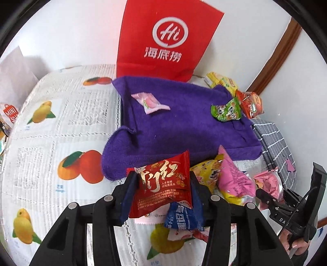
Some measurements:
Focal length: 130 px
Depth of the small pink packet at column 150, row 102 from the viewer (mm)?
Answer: 228 millimetres.
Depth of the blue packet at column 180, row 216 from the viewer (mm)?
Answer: 138 millimetres.
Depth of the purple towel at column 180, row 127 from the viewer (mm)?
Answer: 251 millimetres.
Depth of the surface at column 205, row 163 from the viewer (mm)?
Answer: 170 millimetres.
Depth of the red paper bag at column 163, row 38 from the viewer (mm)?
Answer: 219 millimetres.
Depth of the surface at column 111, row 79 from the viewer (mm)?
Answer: 294 millimetres.
